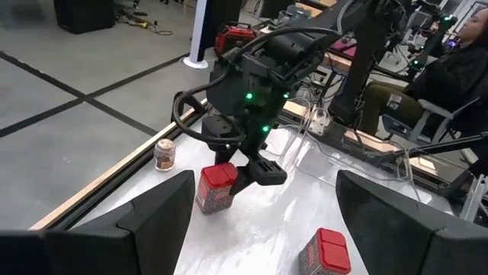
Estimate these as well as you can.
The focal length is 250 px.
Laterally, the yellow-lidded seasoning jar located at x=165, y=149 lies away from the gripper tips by 16.8 cm to the left.
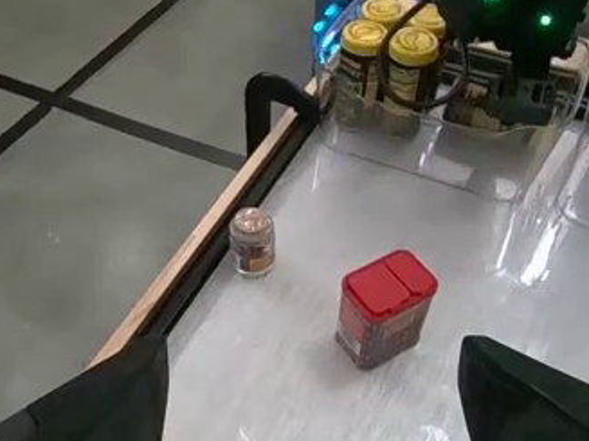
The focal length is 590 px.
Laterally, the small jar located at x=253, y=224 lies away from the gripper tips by 2.4 cm to the left.
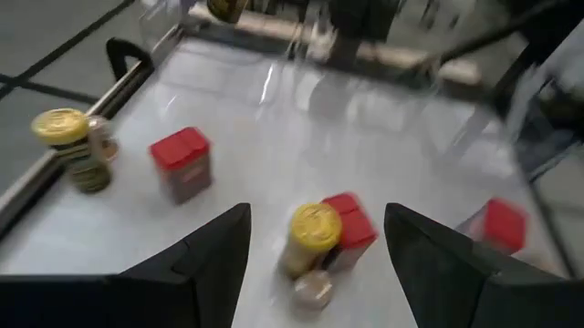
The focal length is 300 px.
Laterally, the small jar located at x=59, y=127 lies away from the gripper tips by 26.3 cm to the left.
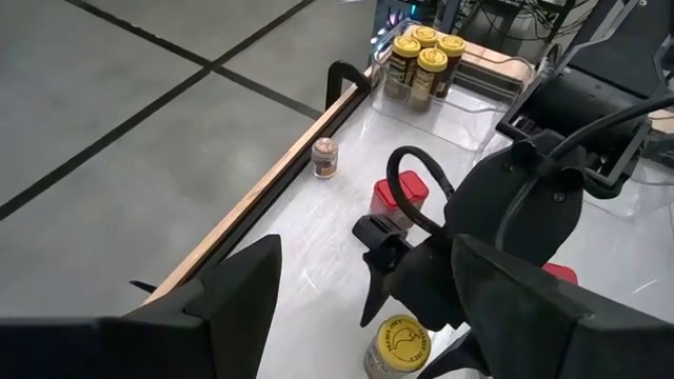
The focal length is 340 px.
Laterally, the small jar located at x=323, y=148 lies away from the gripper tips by 3.5 cm to the left.
